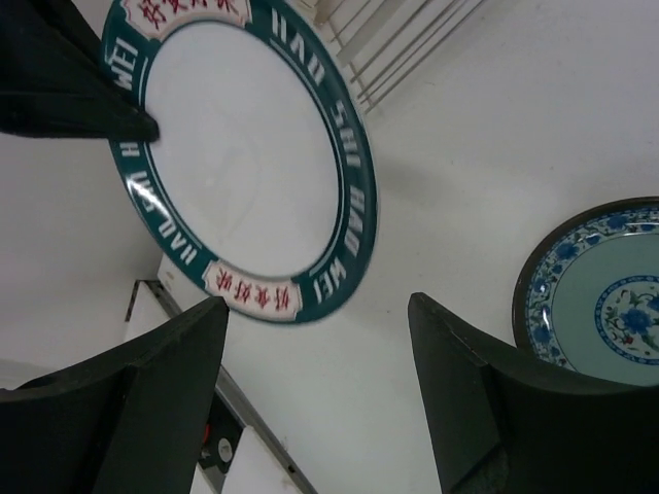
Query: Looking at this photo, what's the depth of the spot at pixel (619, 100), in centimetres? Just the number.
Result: 27
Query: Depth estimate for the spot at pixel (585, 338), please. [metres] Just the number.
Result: 0.26
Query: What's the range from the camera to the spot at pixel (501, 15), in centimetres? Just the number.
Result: 33
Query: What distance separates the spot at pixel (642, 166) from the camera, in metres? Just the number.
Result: 0.26
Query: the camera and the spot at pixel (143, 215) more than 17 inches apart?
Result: No.
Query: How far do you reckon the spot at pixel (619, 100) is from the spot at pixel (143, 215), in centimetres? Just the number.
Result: 32
